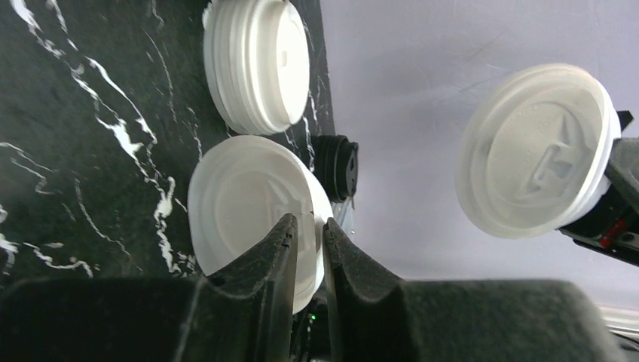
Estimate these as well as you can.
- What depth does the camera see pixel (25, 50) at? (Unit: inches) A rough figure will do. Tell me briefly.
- Maybe 4 in.
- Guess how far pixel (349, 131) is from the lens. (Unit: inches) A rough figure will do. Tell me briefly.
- Roughly 21 in from the viewpoint.
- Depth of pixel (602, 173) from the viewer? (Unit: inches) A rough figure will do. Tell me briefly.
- Somewhere near 5 in.
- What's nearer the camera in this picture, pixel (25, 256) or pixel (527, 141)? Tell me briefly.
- Pixel (25, 256) is the nearer one.
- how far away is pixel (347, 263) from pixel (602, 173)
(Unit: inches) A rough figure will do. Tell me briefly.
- Straight line: 5 in.
